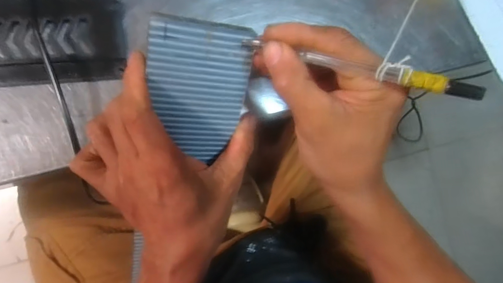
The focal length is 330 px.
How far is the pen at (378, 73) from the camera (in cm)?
19.6
